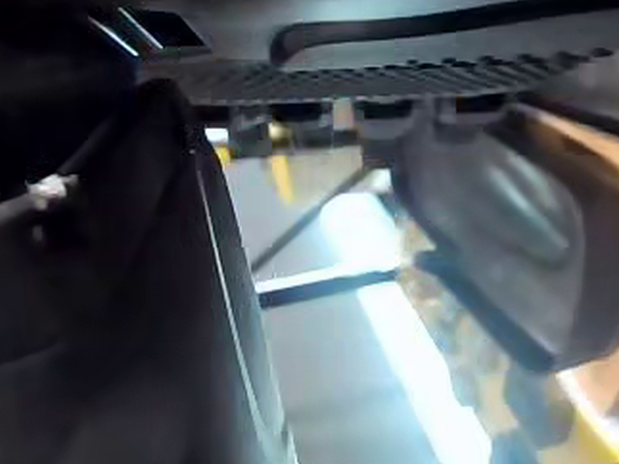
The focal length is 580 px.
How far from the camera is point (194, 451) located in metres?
0.07

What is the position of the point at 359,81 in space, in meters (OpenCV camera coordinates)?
(0.007, -0.020, 0.075)

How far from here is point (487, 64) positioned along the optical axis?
0.07 metres

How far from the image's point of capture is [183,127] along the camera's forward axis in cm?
6.7

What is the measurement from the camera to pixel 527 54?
0.07 metres

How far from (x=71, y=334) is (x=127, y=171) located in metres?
0.02

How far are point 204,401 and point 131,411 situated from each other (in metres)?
0.01

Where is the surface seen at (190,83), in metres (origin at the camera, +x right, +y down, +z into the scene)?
(-0.016, -0.020, 0.076)

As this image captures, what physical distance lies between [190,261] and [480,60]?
4.3 centimetres

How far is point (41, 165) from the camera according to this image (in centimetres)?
5.9

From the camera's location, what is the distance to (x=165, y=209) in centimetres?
6.1

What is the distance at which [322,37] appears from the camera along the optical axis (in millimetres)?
61

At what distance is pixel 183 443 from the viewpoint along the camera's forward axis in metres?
0.06

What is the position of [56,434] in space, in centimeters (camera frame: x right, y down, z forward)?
(-2.3, 1.8, 5.3)

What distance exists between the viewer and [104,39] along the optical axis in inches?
2.36
